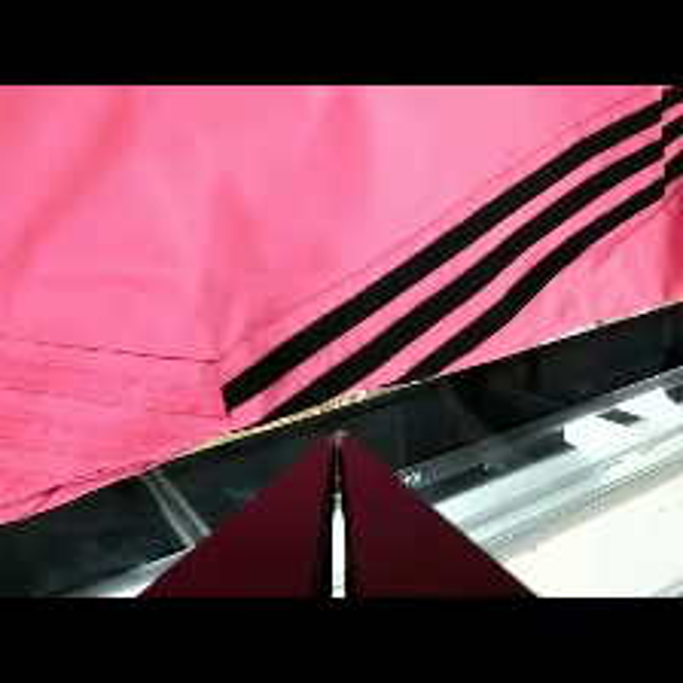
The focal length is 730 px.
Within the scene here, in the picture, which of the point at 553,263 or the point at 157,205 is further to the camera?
the point at 553,263

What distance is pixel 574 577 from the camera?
42.1 centimetres

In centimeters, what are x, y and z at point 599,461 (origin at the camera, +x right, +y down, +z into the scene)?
(15.9, 6.2, 41.5)

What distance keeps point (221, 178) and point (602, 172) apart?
8.25 inches

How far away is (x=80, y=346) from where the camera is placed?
0.271 m

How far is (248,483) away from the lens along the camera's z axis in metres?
0.312

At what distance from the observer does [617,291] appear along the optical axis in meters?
0.401

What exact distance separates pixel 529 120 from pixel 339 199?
0.361ft

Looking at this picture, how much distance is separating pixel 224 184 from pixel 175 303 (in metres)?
0.050

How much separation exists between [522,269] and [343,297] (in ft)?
0.339

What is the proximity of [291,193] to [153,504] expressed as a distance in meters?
0.137

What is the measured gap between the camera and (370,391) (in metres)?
0.335

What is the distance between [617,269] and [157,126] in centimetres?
26.1

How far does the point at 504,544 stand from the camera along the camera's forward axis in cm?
39.0

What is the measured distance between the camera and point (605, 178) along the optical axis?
38.1cm

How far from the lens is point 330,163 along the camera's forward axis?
0.995 ft

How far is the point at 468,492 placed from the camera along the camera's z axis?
0.373 m

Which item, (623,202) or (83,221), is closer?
(83,221)

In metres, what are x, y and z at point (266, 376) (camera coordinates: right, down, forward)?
(-0.022, 0.010, 0.308)

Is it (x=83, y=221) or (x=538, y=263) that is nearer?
(x=83, y=221)

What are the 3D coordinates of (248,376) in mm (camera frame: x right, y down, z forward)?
(-29, 10, 304)
